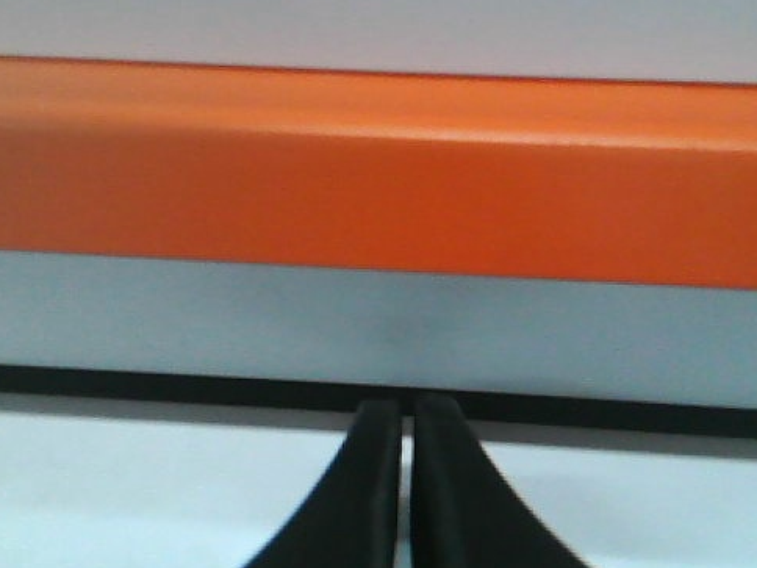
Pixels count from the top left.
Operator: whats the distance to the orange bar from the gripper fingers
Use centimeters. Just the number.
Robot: 5.5
